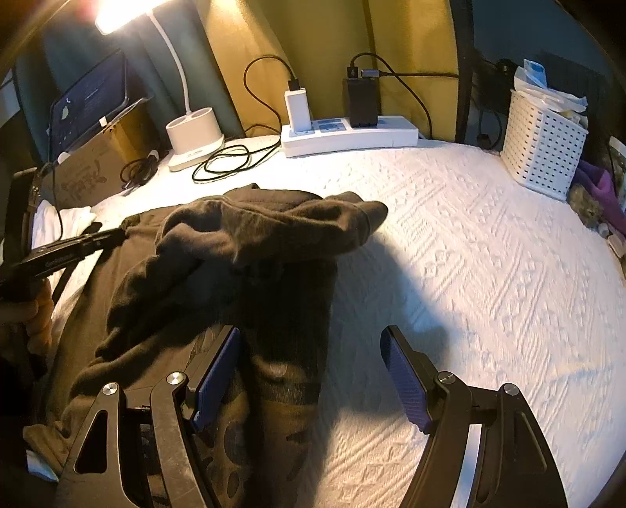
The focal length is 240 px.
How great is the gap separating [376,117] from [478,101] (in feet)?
0.520

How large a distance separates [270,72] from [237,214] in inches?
11.38

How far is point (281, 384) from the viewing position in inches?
4.19

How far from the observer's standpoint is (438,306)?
144 mm

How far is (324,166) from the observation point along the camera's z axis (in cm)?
27.1

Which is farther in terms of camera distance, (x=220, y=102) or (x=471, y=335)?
(x=220, y=102)

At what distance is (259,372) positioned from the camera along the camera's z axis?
0.109 meters

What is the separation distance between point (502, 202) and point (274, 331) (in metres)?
0.261

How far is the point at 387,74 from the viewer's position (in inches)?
8.73

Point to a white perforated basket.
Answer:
[544,149]

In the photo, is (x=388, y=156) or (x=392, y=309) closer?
(x=392, y=309)

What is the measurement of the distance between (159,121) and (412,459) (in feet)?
1.937

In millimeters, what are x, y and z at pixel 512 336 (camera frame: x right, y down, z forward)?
(138, 48, 117)

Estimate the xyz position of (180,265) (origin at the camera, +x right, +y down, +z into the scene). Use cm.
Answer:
(-8.1, -0.1, 13.4)

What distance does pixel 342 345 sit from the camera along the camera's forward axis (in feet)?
0.458

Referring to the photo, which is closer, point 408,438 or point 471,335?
point 408,438

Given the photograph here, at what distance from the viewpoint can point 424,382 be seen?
0.070m

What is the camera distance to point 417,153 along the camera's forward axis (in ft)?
0.882
